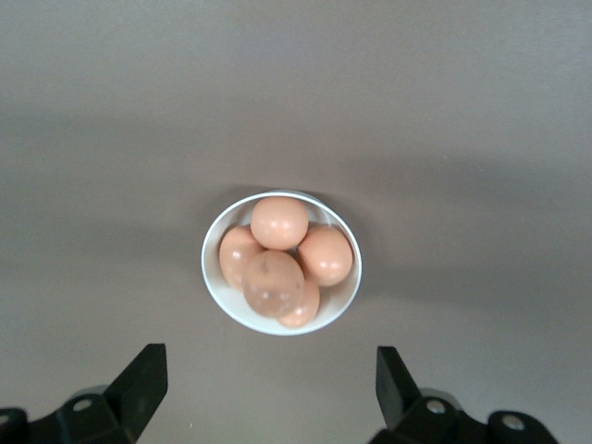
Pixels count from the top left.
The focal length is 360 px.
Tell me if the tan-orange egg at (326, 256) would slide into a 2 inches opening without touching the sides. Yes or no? yes
